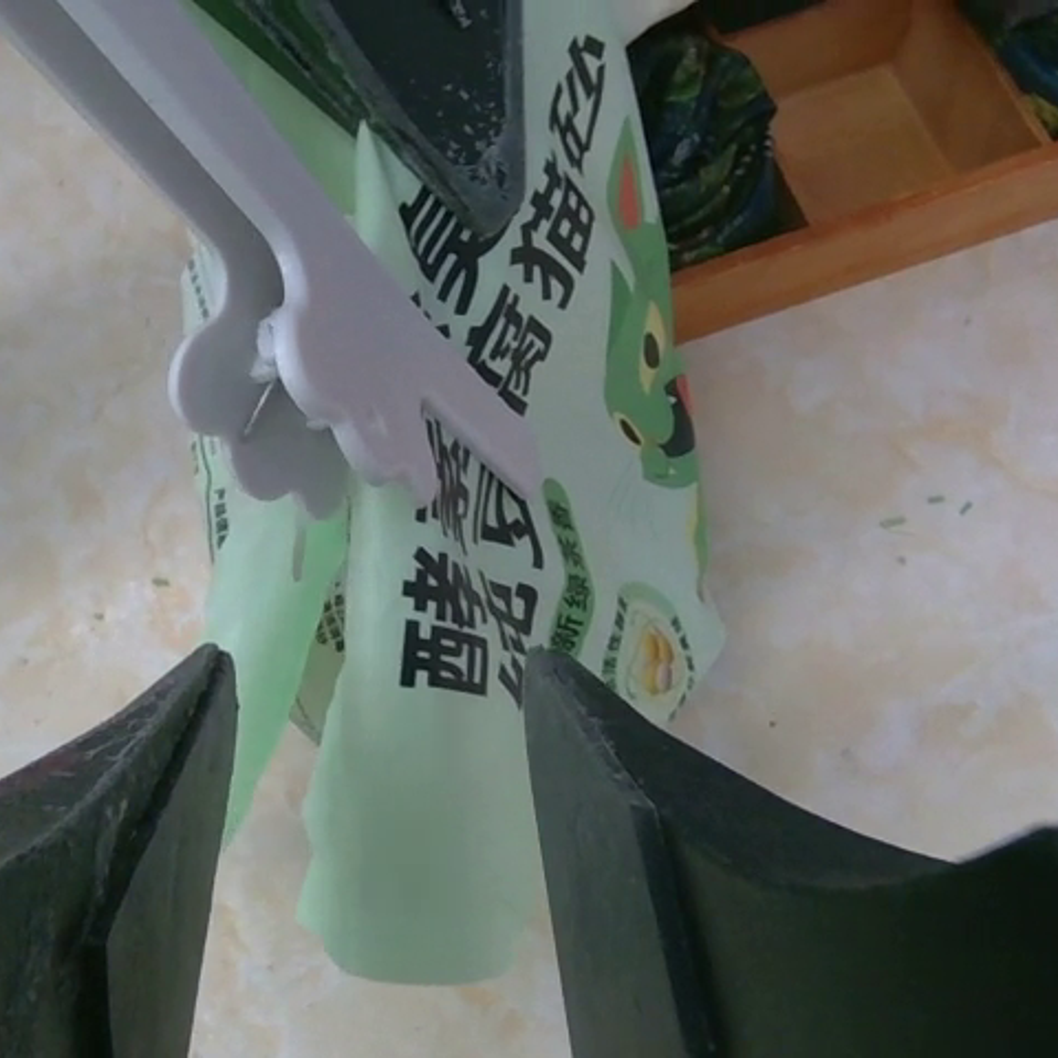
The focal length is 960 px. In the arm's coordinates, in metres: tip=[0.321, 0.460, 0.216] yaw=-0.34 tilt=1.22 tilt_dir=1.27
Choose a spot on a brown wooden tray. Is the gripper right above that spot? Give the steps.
Brown wooden tray: at (913, 155)
Where the gripper would land: (394, 678)
Error right in the image ≈ 0.187 m
Error up in the image ≈ 0.238 m
Image right, in the arm's axes = (cos(yaw), sin(yaw)) = (cos(-0.34), sin(-0.34)) = (0.943, -0.333)
Image up, in the arm's axes = (-sin(yaw), cos(yaw)) = (0.333, 0.943)
Move = error right × image right + error up × image up = 0.187 × (0.943, -0.333) + 0.238 × (0.333, 0.943) = (0.256, 0.162) m
Target = tip + move = (0.321, 0.460) + (0.256, 0.162) = (0.577, 0.622) m
Distance to move = √(0.256² + 0.162²) = 0.303 m
Lined up (within 0.02 m)? 0.303 ≥ 0.02, so no
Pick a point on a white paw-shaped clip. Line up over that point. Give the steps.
White paw-shaped clip: at (305, 386)
Where the gripper would land: (394, 678)
Error right in the image ≈ -0.007 m
Error up in the image ≈ 0.027 m
Image right, in the arm's axes = (cos(yaw), sin(yaw)) = (cos(-0.34), sin(-0.34)) = (0.943, -0.333)
Image up, in the arm's axes = (-sin(yaw), cos(yaw)) = (0.333, 0.943)
Move = error right × image right + error up × image up = -0.007 × (0.943, -0.333) + 0.027 × (0.333, 0.943) = (0.002, 0.028) m
Target = tip + move = (0.321, 0.460) + (0.002, 0.028) = (0.323, 0.488) m
Distance to move = √(0.002² + 0.028²) = 0.028 m
Lined up already (within 0.02 m)? 0.028 ≥ 0.02, so no
